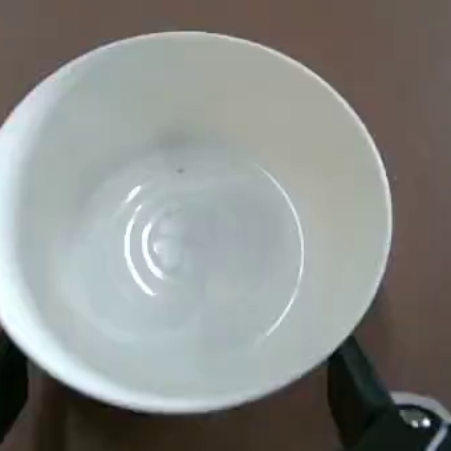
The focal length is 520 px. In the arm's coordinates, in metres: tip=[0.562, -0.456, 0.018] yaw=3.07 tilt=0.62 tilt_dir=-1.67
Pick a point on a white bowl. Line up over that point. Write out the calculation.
White bowl: at (183, 202)
Where the gripper would land: (181, 343)
Offset right in the image ≈ -0.001 m
Offset up in the image ≈ 0.052 m
Image right, in the arm's axes = (cos(yaw), sin(yaw)) = (cos(3.07), sin(3.07)) = (-0.997, 0.072)
Image up, in the arm's axes = (-sin(yaw), cos(yaw)) = (-0.072, -0.997)
Move = offset right × image right + offset up × image up = -0.001 × (-0.997, 0.072) + 0.052 × (-0.072, -0.997) = (-0.003, -0.052) m
Target = tip + move = (0.562, -0.456) + (-0.003, -0.052) = (0.559, -0.508) m
Distance to move = √((-0.003)² + (-0.052)²) = 0.052 m
Lined up before moving (within 0.02 m)? 0.052 ≥ 0.02, so no
